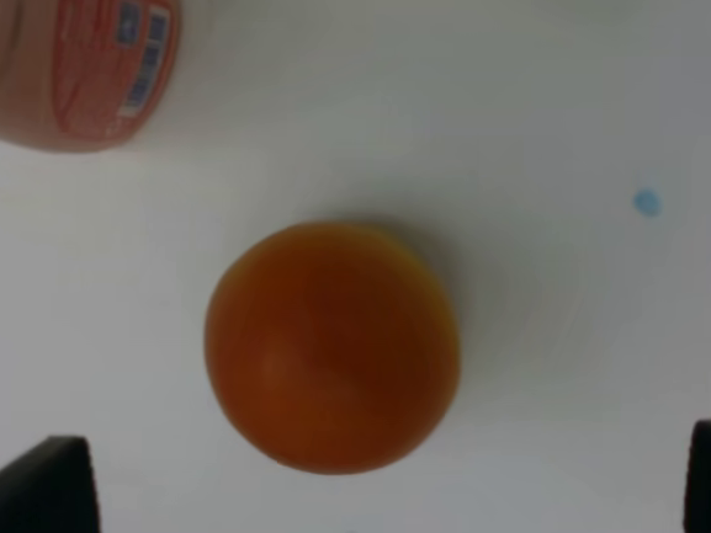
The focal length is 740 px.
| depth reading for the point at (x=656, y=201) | 0.203 m. |
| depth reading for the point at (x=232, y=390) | 0.190 m. |
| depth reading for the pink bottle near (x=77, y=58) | 0.163 m. |
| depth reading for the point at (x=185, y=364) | 0.232 m. |
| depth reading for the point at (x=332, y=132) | 0.215 m. |
